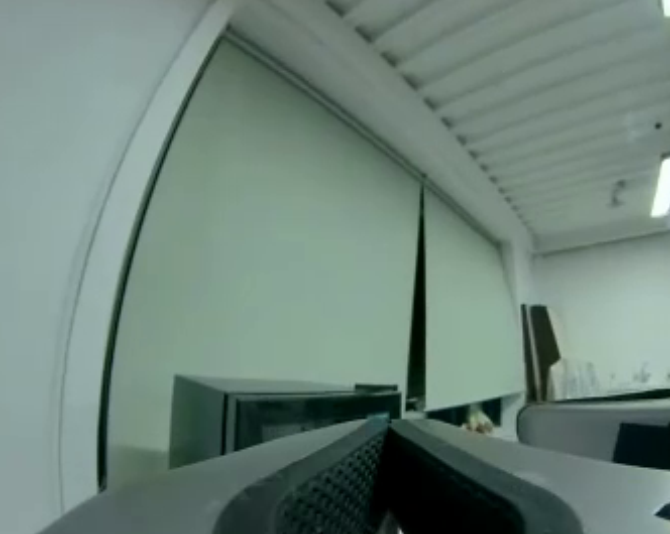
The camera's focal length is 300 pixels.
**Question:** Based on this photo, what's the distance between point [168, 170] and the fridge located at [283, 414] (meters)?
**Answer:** Roughly 1.03 m.

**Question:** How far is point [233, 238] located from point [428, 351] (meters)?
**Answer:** Roughly 1.52 m.

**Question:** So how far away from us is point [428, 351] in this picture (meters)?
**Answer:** Roughly 2.04 m.

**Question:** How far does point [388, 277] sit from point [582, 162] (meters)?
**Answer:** Roughly 2.17 m.

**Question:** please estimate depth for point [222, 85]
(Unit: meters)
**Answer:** Roughly 1.30 m.

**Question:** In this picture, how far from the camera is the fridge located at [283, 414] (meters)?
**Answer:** Roughly 0.48 m.

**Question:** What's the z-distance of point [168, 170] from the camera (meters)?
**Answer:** Roughly 1.09 m.

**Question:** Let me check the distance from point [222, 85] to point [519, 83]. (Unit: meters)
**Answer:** Roughly 1.84 m.

